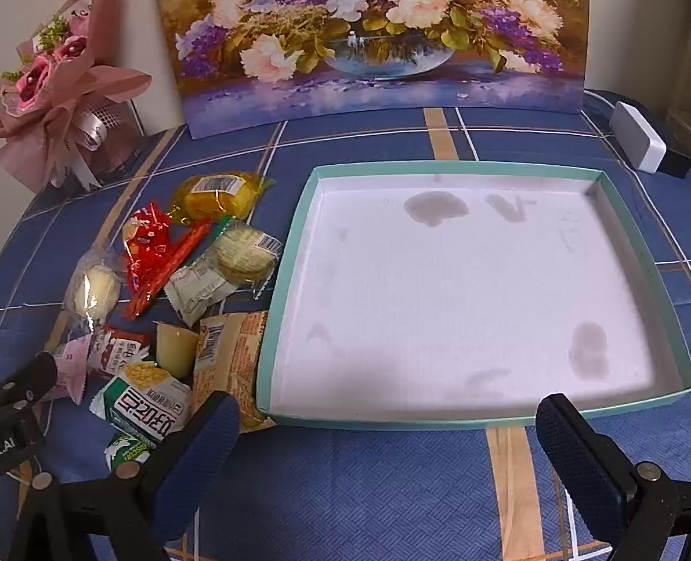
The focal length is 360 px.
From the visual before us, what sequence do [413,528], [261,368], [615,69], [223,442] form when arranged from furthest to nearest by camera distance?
1. [615,69]
2. [261,368]
3. [413,528]
4. [223,442]

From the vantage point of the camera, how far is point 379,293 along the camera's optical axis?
267 mm

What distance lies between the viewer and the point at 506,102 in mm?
415

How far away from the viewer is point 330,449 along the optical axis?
0.675 feet

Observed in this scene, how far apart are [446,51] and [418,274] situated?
1.052 feet

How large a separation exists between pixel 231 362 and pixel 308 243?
131 mm

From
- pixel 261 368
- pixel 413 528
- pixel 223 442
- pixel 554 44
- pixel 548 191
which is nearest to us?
pixel 223 442

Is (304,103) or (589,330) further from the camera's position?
(304,103)

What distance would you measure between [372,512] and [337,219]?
241 millimetres

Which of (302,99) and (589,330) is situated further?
(302,99)

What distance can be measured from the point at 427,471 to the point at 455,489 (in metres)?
0.02

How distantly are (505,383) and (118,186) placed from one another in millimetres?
572

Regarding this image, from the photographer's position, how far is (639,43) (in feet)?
1.16

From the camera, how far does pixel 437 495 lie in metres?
0.18

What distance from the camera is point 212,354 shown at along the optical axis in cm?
22.0

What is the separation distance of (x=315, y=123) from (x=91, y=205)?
0.38 m

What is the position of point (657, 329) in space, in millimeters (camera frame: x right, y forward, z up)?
(238, 196, -37)

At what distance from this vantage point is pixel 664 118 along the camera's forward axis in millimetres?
436

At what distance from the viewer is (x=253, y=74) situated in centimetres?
42.6

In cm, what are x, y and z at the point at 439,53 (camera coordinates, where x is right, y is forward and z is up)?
(11.3, 38.4, 29.6)

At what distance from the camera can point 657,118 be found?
1.305 feet

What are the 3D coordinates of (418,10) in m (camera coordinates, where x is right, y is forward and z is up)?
(0.081, 0.348, 0.340)

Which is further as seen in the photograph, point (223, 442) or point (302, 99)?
point (302, 99)
